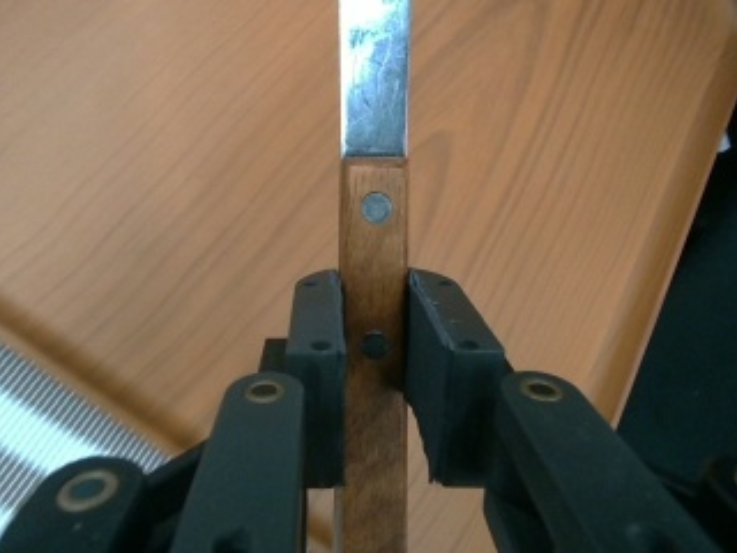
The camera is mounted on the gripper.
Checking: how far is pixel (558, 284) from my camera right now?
8.7 inches.
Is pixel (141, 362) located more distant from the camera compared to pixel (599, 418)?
Yep.
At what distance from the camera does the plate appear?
Not found.
